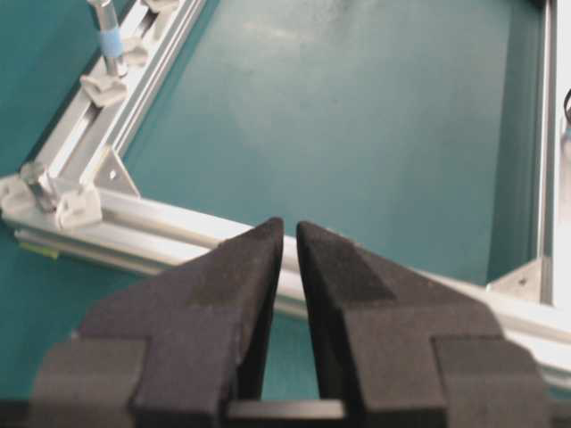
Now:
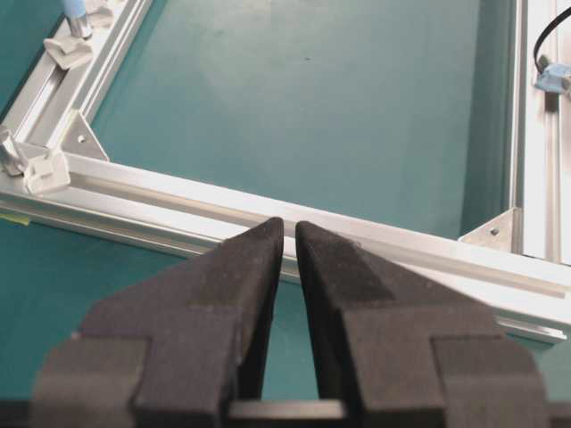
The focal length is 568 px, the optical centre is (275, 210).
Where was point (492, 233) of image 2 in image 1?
[520, 283]
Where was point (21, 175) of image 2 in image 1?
[54, 210]
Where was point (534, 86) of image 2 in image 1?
[563, 134]
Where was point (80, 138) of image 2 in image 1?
[112, 174]
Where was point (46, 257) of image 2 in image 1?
[74, 291]
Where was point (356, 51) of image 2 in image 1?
[384, 94]
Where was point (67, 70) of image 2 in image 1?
[101, 108]
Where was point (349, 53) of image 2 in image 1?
[377, 97]
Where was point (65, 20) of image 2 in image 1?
[101, 59]
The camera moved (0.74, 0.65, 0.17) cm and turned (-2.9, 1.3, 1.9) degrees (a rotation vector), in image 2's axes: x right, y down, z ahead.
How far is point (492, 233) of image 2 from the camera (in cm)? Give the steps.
Same point in image 1: (520, 283)
Lens distortion: small
Corrected for the turn = (520, 283) rotated by (2.9, -1.3, -1.9) degrees = (505, 246)
Disparity in x = 505 - 492 = 13 px
Pixels from centre = 505 - 275 = 230 px
Depth = (focal length * move right - pixels from centre * move ahead) / disparity = (568 * 0.74 - 230 * 0.17) / 13 = (420.32 - 39.1) / 13 = 381.22 / 13 = 29.3 cm
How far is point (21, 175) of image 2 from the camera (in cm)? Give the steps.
Same point in image 1: (54, 210)
Lens distortion: small
Corrected for the turn = (54, 210) rotated by (2.9, -1.3, -1.9) degrees = (38, 189)
Disparity in x = 38 - 21 = 17 px
Pixels from centre = 38 - 275 = -237 px
Depth = (focal length * move right - pixels from centre * move ahead) / disparity = (568 * 0.74 - (-237) * 0.17) / 17 = (420.32 - (-40.29)) / 17 = 460.61 / 17 = 27.1 cm
